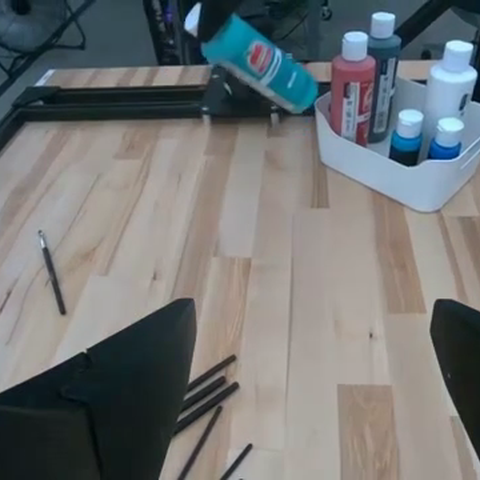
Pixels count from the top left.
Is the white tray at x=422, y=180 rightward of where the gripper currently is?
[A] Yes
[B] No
[A]
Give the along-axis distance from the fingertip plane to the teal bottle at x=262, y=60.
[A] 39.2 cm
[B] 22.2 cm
[A]
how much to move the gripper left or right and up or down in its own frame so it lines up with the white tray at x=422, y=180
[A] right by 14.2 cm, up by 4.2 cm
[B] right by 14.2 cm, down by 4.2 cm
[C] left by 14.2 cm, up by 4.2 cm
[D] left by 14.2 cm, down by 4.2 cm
[B]
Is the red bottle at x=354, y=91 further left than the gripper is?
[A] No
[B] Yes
[A]
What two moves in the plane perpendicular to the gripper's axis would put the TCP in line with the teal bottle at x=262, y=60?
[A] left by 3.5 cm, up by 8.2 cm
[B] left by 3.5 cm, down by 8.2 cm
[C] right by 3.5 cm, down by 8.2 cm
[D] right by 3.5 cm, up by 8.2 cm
[A]
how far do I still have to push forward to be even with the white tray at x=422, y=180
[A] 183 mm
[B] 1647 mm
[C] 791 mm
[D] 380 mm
[D]
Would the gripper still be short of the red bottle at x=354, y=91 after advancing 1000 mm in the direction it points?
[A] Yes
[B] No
[B]
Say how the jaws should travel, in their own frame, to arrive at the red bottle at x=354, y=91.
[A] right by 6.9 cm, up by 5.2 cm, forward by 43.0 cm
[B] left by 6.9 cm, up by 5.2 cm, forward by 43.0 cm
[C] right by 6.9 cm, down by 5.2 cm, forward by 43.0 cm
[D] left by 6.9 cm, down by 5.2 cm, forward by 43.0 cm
[A]
